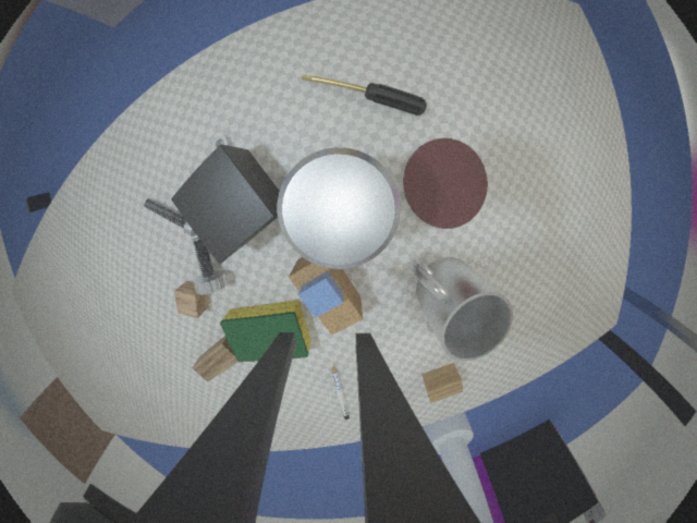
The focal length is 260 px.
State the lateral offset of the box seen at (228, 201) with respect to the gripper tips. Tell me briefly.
8.3cm left, approximately.
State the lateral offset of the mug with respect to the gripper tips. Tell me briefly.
14.7cm right, approximately.
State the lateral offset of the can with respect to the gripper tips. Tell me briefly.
0.7cm right, approximately.
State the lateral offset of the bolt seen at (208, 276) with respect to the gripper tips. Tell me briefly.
13.7cm left, approximately.
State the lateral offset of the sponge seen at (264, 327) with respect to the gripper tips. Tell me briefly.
7.7cm left, approximately.
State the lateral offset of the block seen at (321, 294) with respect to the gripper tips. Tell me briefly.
1.0cm left, approximately.
